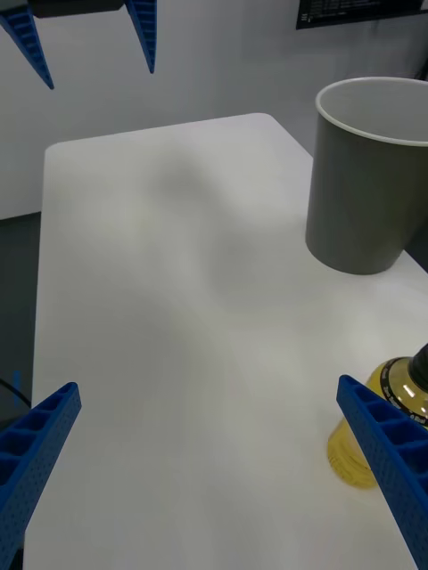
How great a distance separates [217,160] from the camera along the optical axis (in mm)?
809

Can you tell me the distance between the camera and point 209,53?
63.66 inches

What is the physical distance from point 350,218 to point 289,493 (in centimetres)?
34.9

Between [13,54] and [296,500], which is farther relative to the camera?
[13,54]

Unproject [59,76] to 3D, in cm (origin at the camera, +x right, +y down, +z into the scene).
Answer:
(-65.0, -91.3, 149.1)

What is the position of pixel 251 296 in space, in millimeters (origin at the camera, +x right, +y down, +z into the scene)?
(62, 12, 534)

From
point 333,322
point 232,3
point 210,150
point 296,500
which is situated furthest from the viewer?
point 232,3

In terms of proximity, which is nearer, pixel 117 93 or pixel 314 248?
pixel 314 248

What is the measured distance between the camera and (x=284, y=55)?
1729 mm

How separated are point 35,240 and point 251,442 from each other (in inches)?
72.81

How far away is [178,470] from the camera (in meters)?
0.37

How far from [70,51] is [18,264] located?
1.00 meters

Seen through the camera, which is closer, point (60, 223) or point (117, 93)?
point (60, 223)

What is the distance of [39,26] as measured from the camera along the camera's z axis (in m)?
1.35

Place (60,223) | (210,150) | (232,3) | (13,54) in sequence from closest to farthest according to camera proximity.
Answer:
(60,223)
(210,150)
(13,54)
(232,3)

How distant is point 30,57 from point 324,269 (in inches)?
18.49

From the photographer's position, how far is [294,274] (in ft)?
1.84

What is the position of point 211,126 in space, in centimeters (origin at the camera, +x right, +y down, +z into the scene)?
(0.4, -43.3, 93.3)

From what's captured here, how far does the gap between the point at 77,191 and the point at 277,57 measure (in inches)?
59.44

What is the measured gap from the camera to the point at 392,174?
15.98 inches

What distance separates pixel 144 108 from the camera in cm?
169.6

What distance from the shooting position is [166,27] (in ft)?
4.88

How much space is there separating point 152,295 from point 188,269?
77 mm
